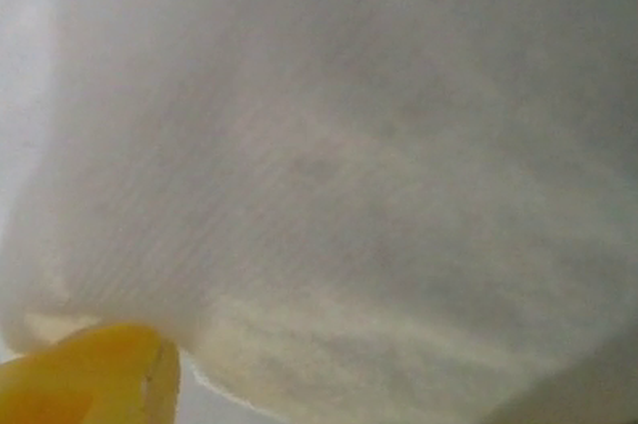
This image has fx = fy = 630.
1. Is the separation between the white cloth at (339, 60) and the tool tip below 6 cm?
yes
